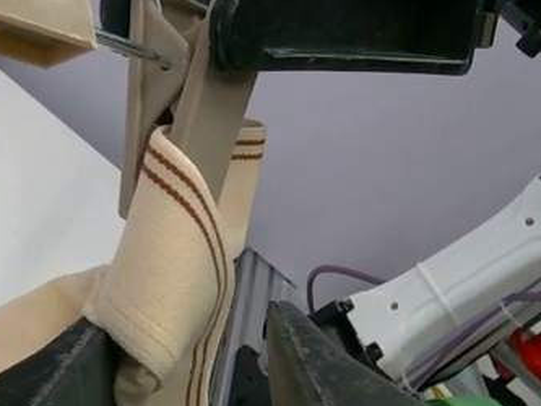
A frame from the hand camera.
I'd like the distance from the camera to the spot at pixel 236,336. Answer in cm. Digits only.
66.2

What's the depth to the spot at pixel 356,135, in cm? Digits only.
77.0

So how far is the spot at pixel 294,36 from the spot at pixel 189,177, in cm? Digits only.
4.0

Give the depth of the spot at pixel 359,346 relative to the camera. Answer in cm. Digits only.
50.0

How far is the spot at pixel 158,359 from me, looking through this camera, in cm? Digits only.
11.5

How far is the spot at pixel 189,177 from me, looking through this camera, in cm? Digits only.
11.7

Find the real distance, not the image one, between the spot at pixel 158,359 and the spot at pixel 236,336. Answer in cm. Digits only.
55.9

